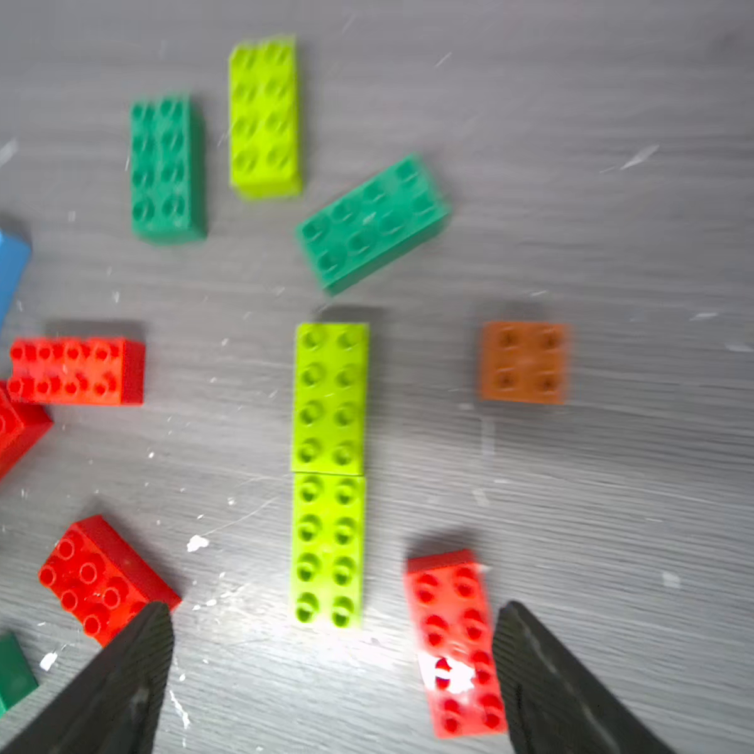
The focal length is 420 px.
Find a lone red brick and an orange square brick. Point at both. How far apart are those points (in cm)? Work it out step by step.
Lone red brick: pixel (451, 627), depth ≈ 17.7 cm
Orange square brick: pixel (523, 362), depth ≈ 17.6 cm
Difference across the image ≈ 10.8 cm
Depth difference = 17.7 - 17.6 = 0.1 cm
Total distance = √(difference across the image² + depth difference²) = √(10.8² + 0.1²) = 10.8 cm
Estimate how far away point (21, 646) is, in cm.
23.4
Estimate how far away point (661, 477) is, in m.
0.182
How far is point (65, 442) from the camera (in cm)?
23.6
